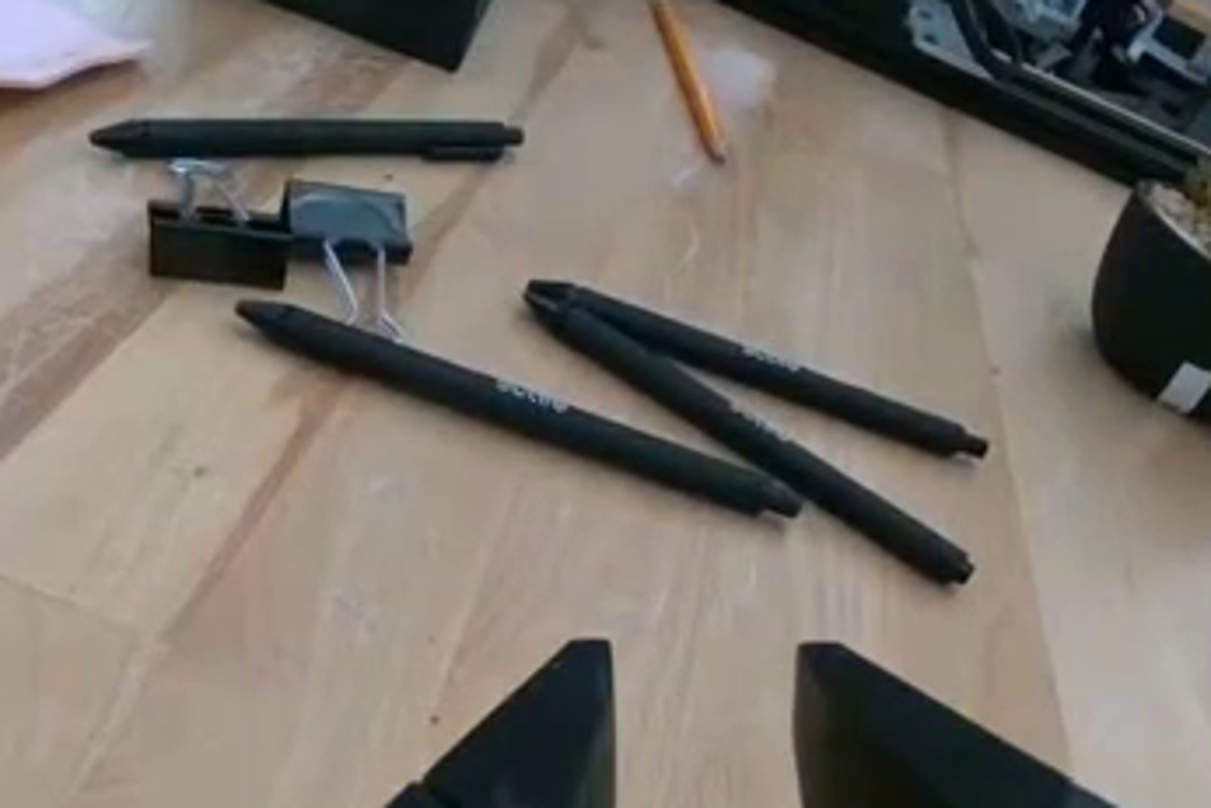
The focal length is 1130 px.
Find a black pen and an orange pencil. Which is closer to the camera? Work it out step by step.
Black pen: pixel (313, 334), depth: about 26.6 cm
Orange pencil: pixel (663, 8), depth: about 56.2 cm
Depths: 26.6 < 56.2
Closer: black pen
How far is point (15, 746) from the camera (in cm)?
17.4
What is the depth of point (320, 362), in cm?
27.0
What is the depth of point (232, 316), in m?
0.272
